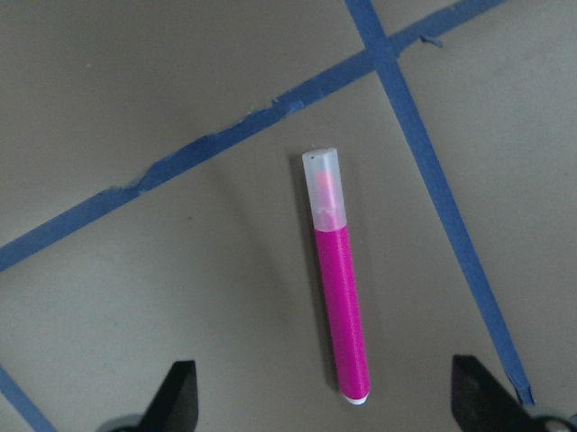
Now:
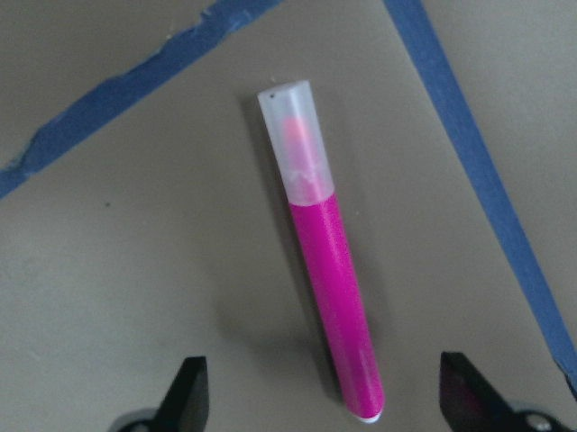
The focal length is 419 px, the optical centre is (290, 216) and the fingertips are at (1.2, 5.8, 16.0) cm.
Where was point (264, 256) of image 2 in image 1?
[292, 266]
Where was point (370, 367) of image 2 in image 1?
[361, 360]
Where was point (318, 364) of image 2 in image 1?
[321, 355]
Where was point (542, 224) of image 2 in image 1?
[496, 264]
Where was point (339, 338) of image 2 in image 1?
[340, 336]
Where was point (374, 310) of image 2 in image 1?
[367, 316]
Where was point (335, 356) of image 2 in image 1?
[336, 349]
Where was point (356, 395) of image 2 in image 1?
[349, 381]
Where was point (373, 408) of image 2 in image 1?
[361, 392]
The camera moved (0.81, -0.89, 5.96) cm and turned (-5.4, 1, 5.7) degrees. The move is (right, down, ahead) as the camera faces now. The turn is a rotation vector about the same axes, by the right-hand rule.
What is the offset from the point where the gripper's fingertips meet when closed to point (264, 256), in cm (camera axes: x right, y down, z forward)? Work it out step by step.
In image 1: (292, 266)
Lens distortion: small
Corrected for the turn = (292, 266) rotated by (5.4, -1, -5.7) degrees = (288, 226)
Disparity in y = 226 - 256 = -30 px
Pixels from centre = 226 - 216 = 10 px
Depth = (focal length × move down - pixels from centre × move ahead) / disparity = (419 × (-0.89) - 10 × 5.96) / (-30) = (-372.91 - 59.6) / (-30) = -432.51 / (-30) = 14.4 cm
Right of the camera = (x - centre x) × depth / focal length = (264 - 290) × 14.4 / 419 = -0.9 cm
Down from the camera = (y - centre y) × depth / focal length = (256 - 216) × 14.4 / 419 = 1.4 cm
From the fingertips = (right, down, depth) - fingertips = (-0.9, 1.4, 14.4) - (1.2, 5.8, 16.0) = (-2.1, -4.4, -1.6) cm
Between the fingers? no
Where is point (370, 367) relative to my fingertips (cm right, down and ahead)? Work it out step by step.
In image 1: (361, 360)
Lens distortion: small
Corrected for the turn = (361, 360) rotated by (5.4, -1, -5.7) degrees = (363, 310)
Disparity in y = 310 - 367 = -57 px
Pixels from centre = 310 - 216 = 94 px
Depth = (focal length × move down - pixels from centre × move ahead) / disparity = (419 × (-0.89) - 94 × 5.96) / (-57) = (-372.91 - 560.24) / (-57) = -933.15 / (-57) = 16.4 cm
Right of the camera = (x - centre x) × depth / focal length = (370 - 290) × 16.4 / 419 = 3.1 cm
Down from the camera = (y - centre y) × depth / focal length = (367 - 216) × 16.4 / 419 = 5.9 cm
From the fingertips = (right, down, depth) - fingertips = (3.1, 5.9, 16.4) - (1.2, 5.8, 16.0) = (1.9, 0.1, 0.4) cm
Between the fingers? yes
